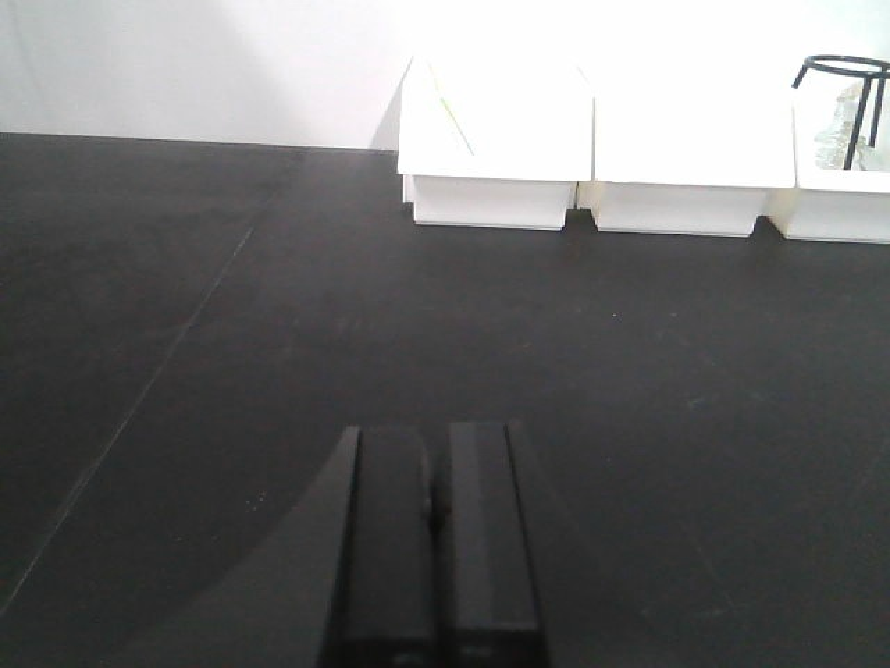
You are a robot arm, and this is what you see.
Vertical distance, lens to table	24.2cm.
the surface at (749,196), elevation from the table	4.2cm.
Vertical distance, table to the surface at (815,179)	6.0cm.
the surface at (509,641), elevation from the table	17.8cm.
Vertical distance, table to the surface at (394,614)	17.6cm.
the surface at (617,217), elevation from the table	1.6cm.
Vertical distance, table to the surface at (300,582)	18.0cm.
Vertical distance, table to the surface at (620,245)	0.0cm.
